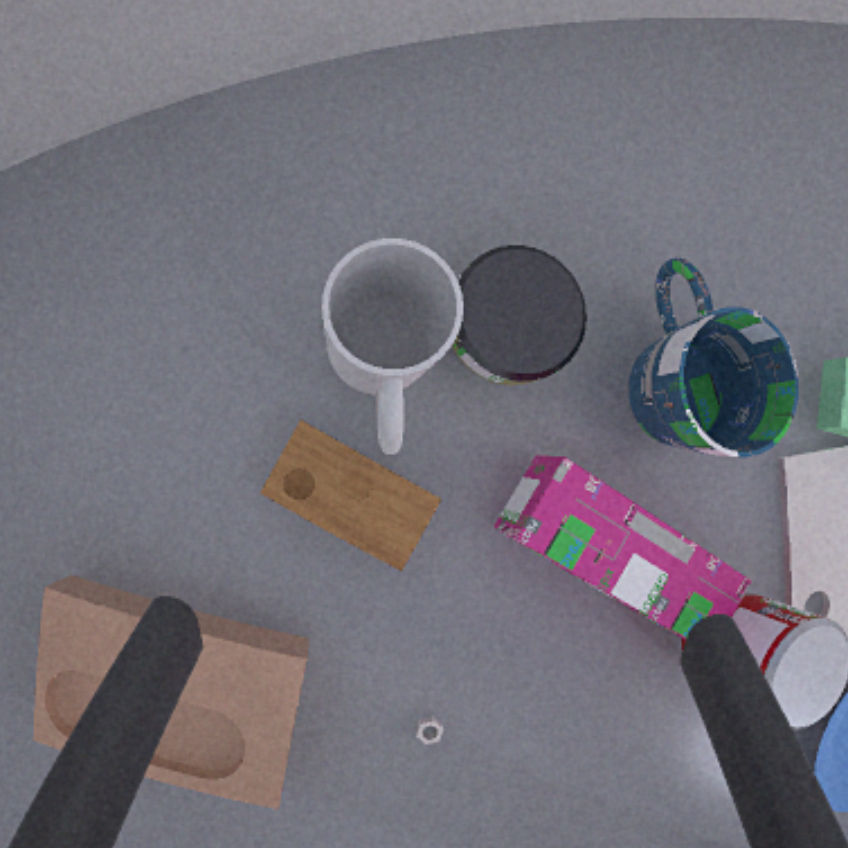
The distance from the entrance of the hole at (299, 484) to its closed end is 0.7 centimeters.
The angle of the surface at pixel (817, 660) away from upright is 90 deg.
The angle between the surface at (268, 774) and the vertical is 90 deg.
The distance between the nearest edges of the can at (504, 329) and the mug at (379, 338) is 1.0 centimeters.
